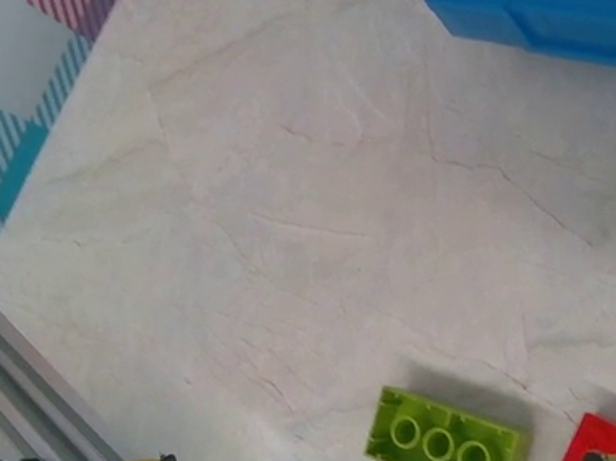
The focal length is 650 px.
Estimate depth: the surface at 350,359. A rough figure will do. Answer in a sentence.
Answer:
The depth is 32 centimetres.
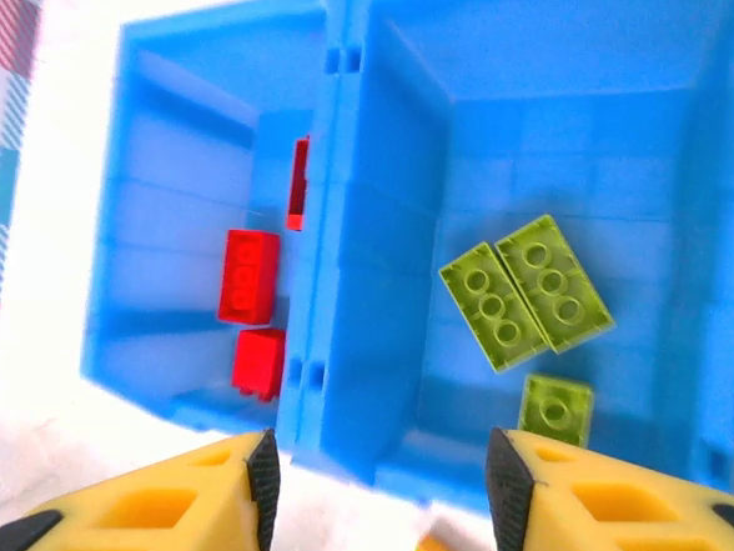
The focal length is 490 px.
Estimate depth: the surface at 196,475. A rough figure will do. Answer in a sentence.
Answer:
The depth is 7 centimetres.
